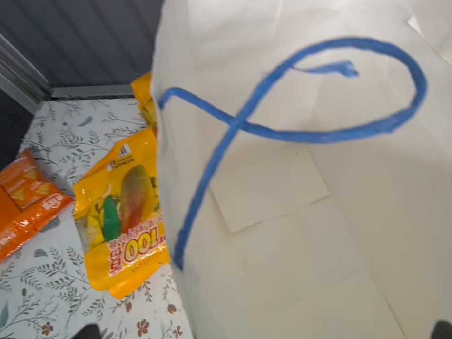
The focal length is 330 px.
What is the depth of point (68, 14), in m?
0.485
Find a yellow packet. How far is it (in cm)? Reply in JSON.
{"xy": [116, 212], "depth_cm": 40.3}
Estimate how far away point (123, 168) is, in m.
0.428
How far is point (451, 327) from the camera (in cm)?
8.8
